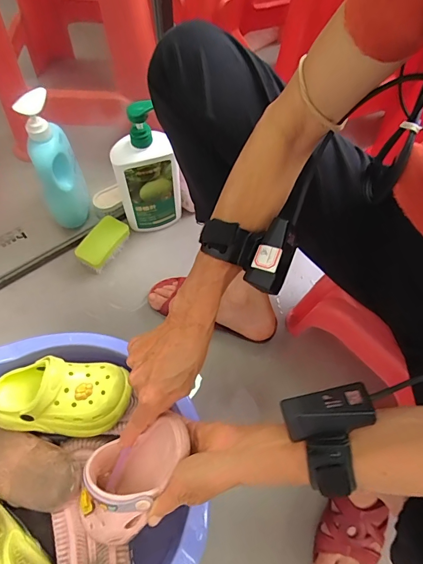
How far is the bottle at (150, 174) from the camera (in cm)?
68.6
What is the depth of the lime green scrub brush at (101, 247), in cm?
75.2
